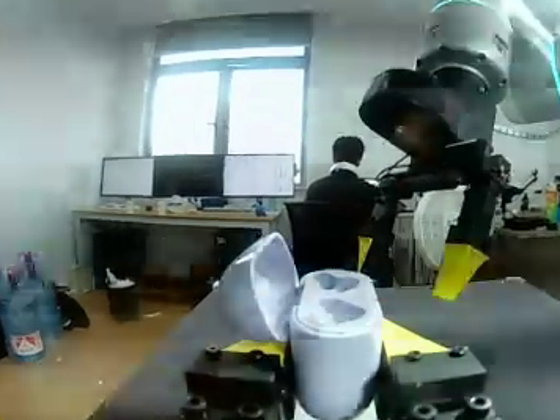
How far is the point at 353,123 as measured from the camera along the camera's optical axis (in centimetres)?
277.9

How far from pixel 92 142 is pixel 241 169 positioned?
1.44 meters

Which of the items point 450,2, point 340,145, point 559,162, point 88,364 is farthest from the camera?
point 559,162

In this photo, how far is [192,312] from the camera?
1.780 ft

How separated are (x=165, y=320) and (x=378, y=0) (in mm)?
3062

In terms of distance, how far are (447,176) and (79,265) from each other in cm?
296.2

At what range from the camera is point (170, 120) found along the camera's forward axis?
312.8 centimetres

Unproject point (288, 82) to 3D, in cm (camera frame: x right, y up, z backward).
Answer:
(5.6, 118.4, -293.4)

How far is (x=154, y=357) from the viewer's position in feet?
1.25

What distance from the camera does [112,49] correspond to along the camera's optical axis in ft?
8.75

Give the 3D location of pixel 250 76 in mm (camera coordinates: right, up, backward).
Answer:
(-310, 1272, -2998)

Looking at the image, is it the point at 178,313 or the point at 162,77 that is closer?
the point at 178,313

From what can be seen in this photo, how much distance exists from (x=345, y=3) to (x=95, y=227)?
2996 mm

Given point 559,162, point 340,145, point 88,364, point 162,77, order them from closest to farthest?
point 88,364 < point 340,145 < point 559,162 < point 162,77

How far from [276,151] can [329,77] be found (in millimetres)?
833

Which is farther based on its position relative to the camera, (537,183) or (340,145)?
(537,183)

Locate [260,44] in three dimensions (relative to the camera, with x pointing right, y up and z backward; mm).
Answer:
(-230, 1544, -2851)

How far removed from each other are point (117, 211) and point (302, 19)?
2341mm

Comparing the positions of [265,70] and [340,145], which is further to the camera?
[265,70]

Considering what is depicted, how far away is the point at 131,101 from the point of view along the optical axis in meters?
3.04

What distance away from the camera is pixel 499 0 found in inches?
9.17

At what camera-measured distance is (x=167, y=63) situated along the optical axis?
311.0cm

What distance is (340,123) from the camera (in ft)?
9.21
